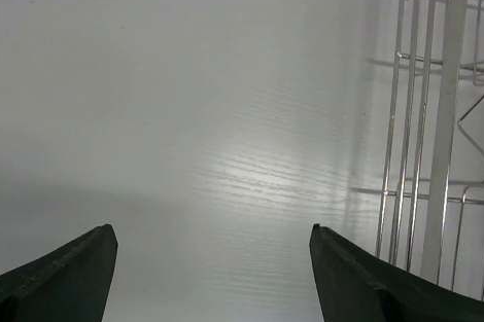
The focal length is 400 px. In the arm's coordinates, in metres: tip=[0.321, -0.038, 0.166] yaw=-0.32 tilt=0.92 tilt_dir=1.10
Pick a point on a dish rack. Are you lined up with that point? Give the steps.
Dish rack: pixel (459, 226)
Where the gripper would land if lowered vertically: (178, 218)
Offset right in the picture ≈ 0.243 m
Offset up in the picture ≈ -0.010 m
Picture right, in the arm's axes = (cos(yaw), sin(yaw)) = (cos(-0.32), sin(-0.32)) = (0.949, -0.315)
Picture up, in the arm's axes = (-sin(yaw), cos(yaw)) = (0.315, 0.949)
Move = offset right · picture right + offset up · picture up = 0.243 · (0.949, -0.315) + (-0.010) · (0.315, 0.949) = (0.227, -0.086) m
New position = tip + move = (0.321, -0.038) + (0.227, -0.086) = (0.548, -0.124) m
Distance to move = √(0.227² + (-0.086)²) = 0.243 m
Lined up (within 0.02 m)? 0.243 ≥ 0.02, so no
